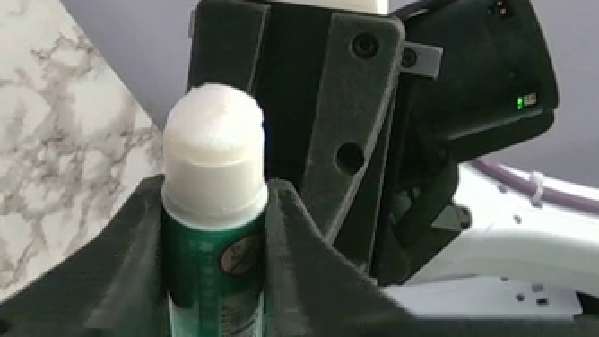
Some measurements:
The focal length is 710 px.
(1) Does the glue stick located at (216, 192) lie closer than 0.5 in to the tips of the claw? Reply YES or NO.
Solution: NO.
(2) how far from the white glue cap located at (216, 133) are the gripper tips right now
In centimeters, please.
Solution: 3.6 cm.
